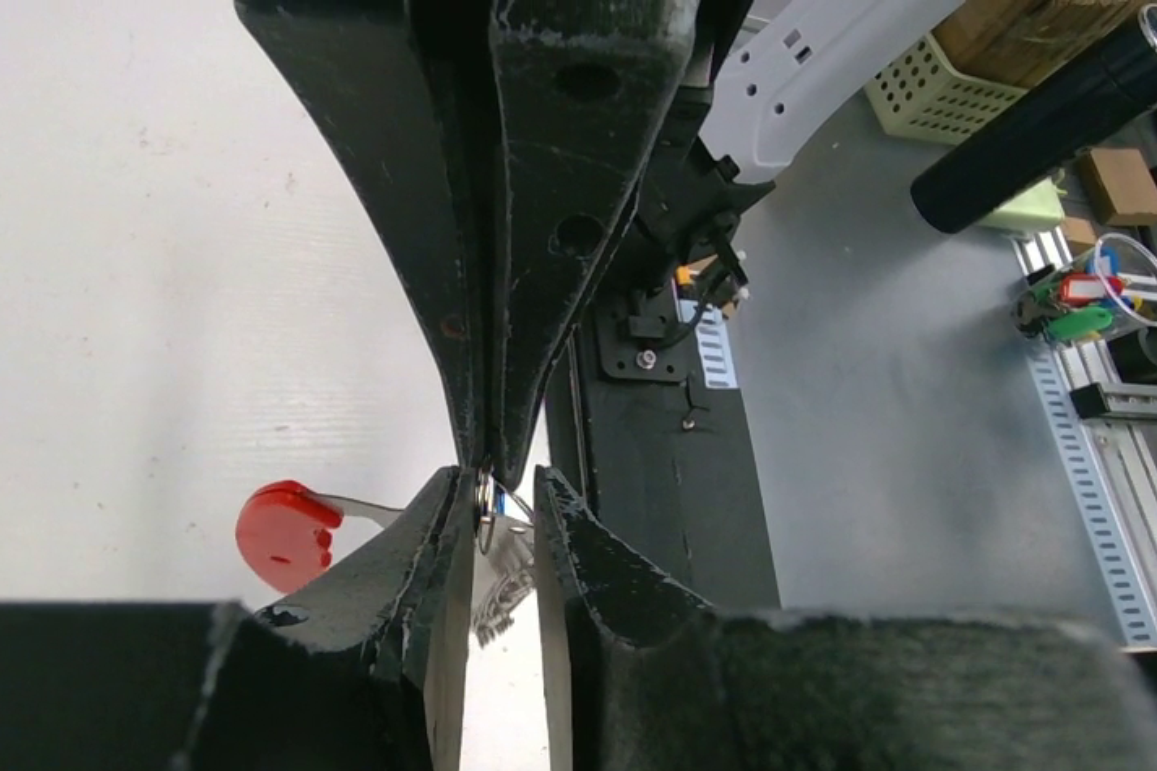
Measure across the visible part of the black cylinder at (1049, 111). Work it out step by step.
True span ≈ 6.5 cm
Edges: (1033, 89), (1079, 152)
Span in pixels = √((1079 - 1033)² + (152 - 89)²) = 78 px
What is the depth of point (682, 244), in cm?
47.9
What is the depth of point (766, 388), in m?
0.55
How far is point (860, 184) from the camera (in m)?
0.67
